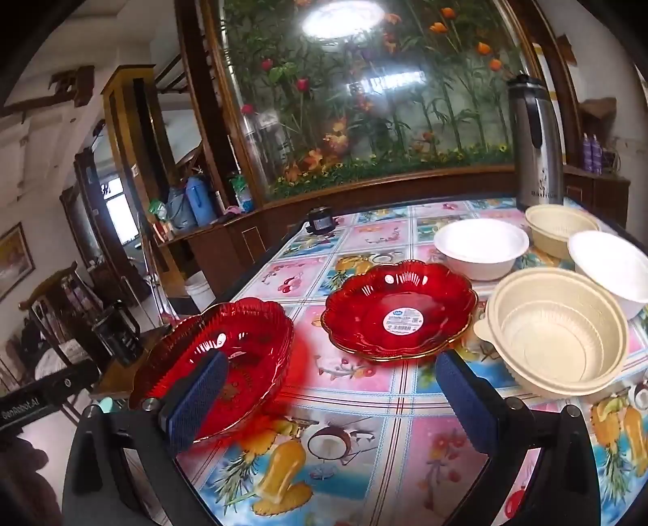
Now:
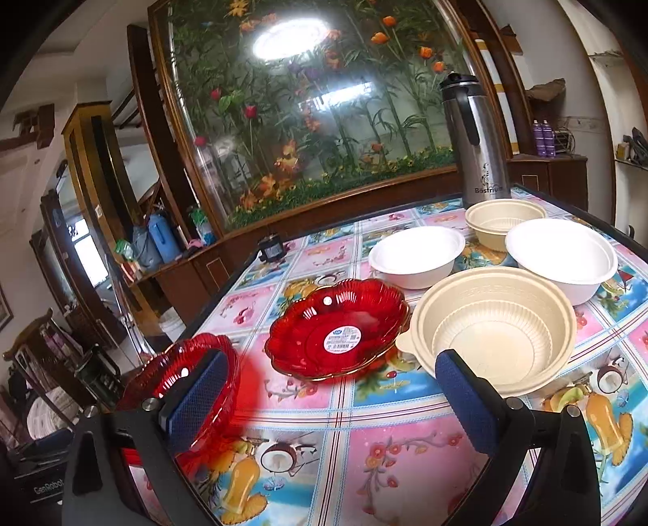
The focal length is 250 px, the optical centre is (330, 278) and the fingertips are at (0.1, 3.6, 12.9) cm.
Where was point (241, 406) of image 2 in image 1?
[286, 382]
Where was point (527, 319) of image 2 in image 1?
[581, 326]
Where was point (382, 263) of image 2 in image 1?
[448, 248]
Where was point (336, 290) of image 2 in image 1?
[398, 269]
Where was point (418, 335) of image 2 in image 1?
[496, 324]
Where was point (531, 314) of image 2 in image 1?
[586, 322]
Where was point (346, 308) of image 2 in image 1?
[407, 289]
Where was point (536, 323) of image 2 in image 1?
[590, 331]
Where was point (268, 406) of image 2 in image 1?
[319, 384]
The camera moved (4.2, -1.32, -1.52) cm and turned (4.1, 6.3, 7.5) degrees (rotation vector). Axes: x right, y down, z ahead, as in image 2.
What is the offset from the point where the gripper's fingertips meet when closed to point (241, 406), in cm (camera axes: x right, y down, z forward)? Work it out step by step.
Same point in image 1: (286, 382)
Lens distortion: too large to triangulate
Depth ≈ 22.4 cm
Right of the camera ≈ -9.3 cm
Down from the camera ≈ 13.5 cm
Offset = (right, down, depth) − fingertips = (-9.3, 13.5, 22.4) − (0.1, 3.6, 12.9) = (-9.4, 9.9, 9.5) cm
Between the fingers? no
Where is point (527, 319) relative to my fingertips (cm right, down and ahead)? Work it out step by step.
Same point in image 1: (581, 326)
Lens distortion: too large to triangulate
Depth ≈ 18.2 cm
Right of the camera ≈ 18.9 cm
Down from the camera ≈ 4.0 cm
Offset = (right, down, depth) − fingertips = (18.9, 4.0, 18.2) − (0.1, 3.6, 12.9) = (18.8, 0.4, 5.3) cm
Between the fingers? no
